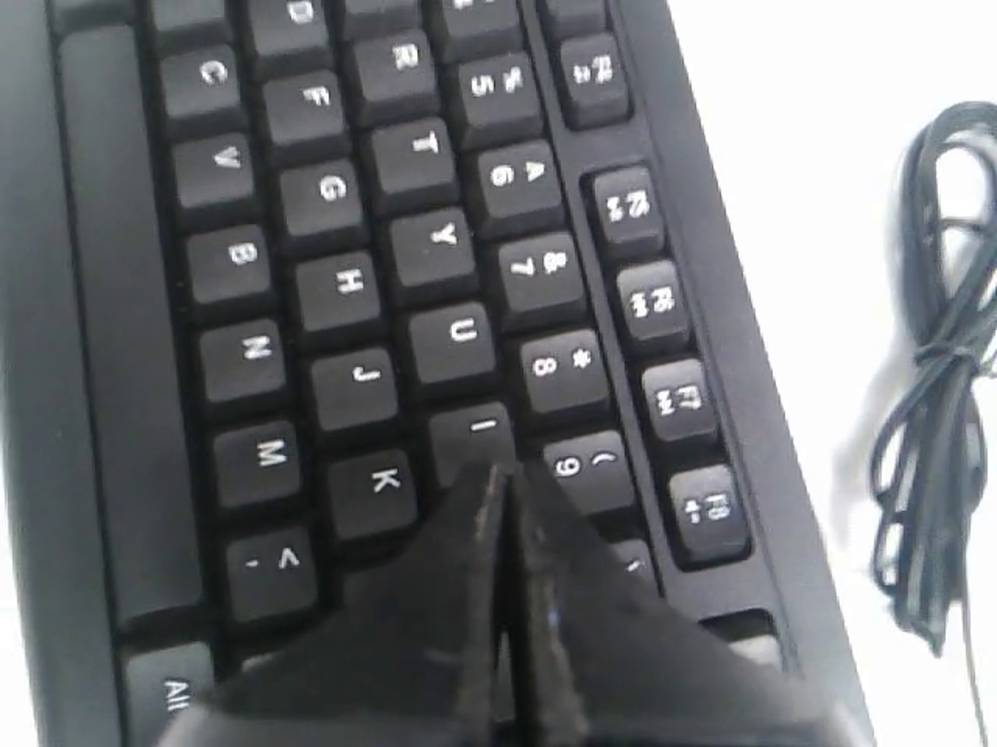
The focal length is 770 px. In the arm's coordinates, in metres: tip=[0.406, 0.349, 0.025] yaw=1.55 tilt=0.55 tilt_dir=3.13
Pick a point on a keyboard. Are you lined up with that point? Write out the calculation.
Keyboard: at (312, 203)
Spot straight below the gripper: (504, 551)
Offset right in the picture: about -0.038 m
Offset up in the picture: about 0.064 m
Picture right, in the arm's axes = (cos(yaw), sin(yaw)) = (cos(1.55), sin(1.55)) = (0.021, 1.000)
Picture up, in the arm's axes = (-sin(yaw), cos(yaw)) = (-1.000, 0.021)
Move = offset right * picture right + offset up * picture up = -0.038 * (0.021, 1.000) + 0.064 * (-1.000, 0.021) = (-0.065, -0.037) m
New position = tip + move = (0.406, 0.349) + (-0.065, -0.037) = (0.341, 0.312) m
Distance to move = sqrt((-0.065)^2 + (-0.037)^2) = 0.075 m
Lined up (within 0.02 m)? 0.075 >= 0.02, so no
